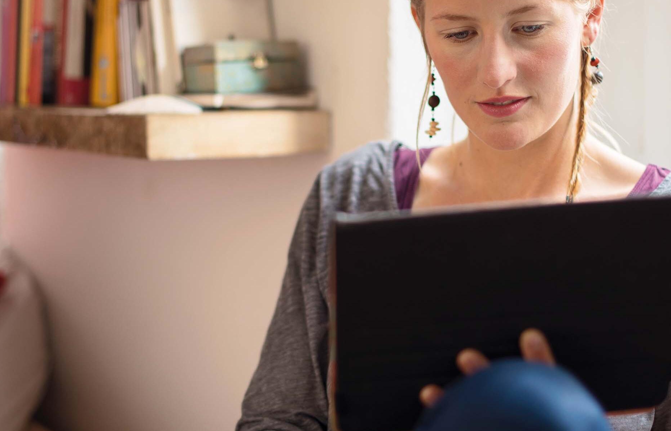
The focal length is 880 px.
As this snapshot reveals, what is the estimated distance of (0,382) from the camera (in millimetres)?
1579

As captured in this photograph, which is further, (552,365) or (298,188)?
(298,188)

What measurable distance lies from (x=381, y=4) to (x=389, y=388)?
2.26ft

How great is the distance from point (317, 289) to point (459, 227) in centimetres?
48

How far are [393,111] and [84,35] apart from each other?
2.07ft

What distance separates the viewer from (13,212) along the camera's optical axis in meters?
2.02

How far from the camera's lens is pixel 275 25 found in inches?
54.3

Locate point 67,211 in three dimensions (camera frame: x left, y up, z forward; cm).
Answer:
(56, 1, 185)

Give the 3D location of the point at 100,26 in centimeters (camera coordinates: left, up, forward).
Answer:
(40, 32, 148)

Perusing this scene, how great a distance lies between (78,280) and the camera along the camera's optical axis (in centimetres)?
184

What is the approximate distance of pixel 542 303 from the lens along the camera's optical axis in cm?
63

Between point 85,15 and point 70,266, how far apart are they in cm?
57

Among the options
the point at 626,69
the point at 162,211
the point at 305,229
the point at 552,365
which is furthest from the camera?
the point at 162,211

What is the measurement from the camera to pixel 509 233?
1.98 feet

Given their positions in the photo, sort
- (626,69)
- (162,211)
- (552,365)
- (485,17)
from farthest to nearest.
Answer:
(162,211) > (626,69) > (485,17) > (552,365)

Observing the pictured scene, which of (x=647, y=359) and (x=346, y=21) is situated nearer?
(x=647, y=359)

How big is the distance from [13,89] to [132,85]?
0.34 metres

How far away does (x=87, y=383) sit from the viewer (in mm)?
1847

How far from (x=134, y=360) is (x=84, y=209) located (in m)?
0.33

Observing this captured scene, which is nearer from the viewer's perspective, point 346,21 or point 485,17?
point 485,17

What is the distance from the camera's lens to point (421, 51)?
1234 mm

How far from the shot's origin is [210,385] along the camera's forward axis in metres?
1.53

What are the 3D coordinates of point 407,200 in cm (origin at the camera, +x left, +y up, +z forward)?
(-9, 2, 108)
